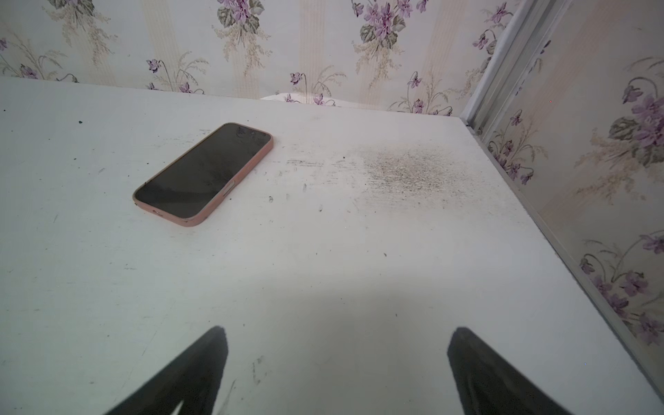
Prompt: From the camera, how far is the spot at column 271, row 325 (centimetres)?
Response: 17.1

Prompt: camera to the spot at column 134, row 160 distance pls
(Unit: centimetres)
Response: 26.8

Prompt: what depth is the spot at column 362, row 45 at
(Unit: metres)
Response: 0.384

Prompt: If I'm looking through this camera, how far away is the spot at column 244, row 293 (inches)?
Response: 7.2

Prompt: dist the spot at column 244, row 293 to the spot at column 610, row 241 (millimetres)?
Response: 395

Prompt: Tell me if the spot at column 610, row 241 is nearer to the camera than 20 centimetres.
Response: No.

